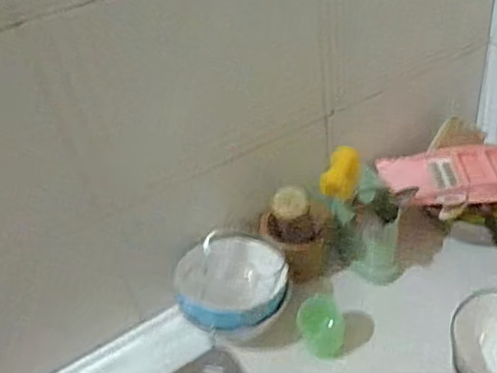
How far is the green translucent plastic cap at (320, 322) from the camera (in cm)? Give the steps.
Edges: (320, 293), (320, 358)
True size ≈ 8.3 cm
Size in pixels = 358 - 293 = 65 px
Focal length ≈ 560 px
Depth = focal length · true size / size in pixels = 560 · 8.3 / 65 = 71.5 cm
